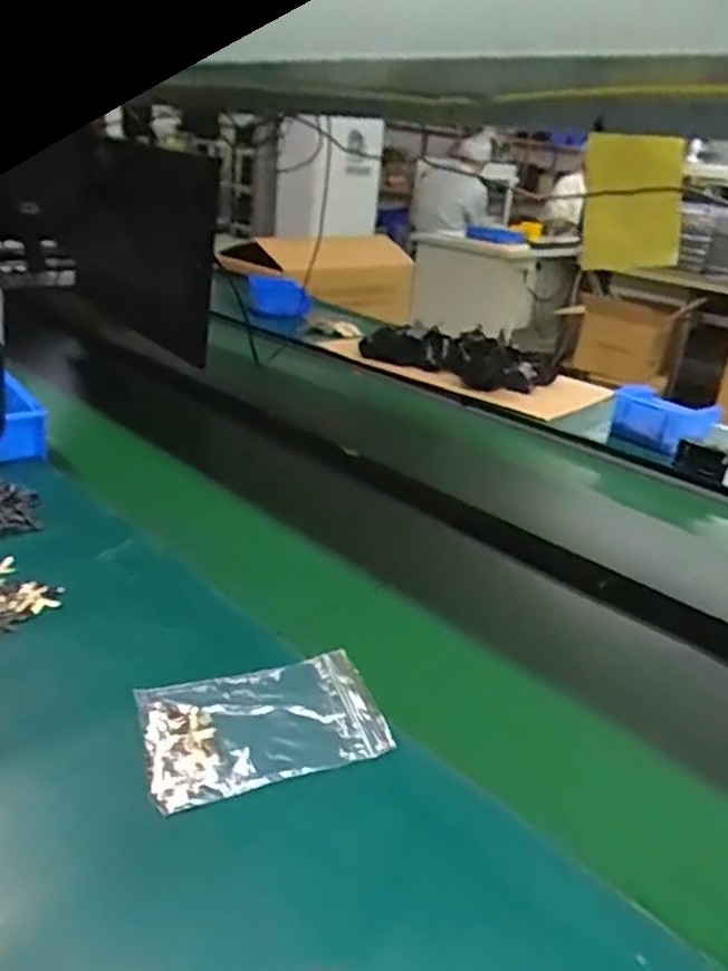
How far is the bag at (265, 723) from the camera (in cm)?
49.7
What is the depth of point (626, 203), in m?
0.851
